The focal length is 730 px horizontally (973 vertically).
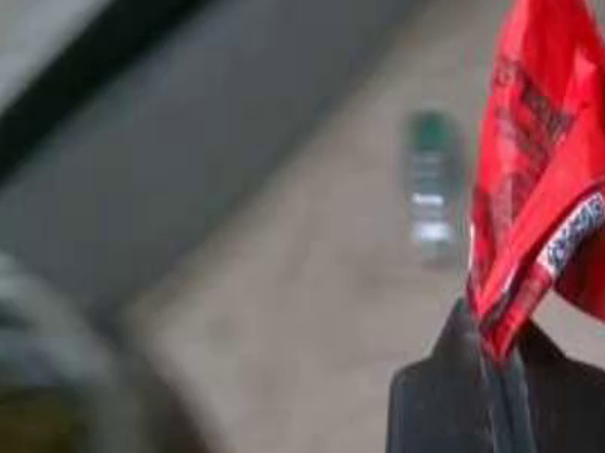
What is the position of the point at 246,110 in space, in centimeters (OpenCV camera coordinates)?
(-6.8, -10.9, 98.4)

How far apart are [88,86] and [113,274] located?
7.24 inches

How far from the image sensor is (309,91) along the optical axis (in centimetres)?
103.7

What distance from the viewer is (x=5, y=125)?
0.81 metres

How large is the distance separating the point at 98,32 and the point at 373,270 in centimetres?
35.9

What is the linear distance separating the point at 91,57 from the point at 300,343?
0.32 meters

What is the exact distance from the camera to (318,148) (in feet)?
3.48

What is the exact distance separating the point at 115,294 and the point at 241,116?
0.23 metres

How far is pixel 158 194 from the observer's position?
95.1 cm

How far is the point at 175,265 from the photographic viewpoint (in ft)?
3.30

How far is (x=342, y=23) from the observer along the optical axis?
1041 mm

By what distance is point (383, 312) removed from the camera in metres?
0.85

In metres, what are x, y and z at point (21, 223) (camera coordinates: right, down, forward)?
(-0.306, 0.001, 0.877)

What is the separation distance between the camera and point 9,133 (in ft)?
2.71

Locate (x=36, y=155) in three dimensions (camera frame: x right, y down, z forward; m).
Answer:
(-0.282, -0.054, 0.860)

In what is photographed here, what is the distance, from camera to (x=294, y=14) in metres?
0.98

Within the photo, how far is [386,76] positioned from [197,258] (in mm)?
340
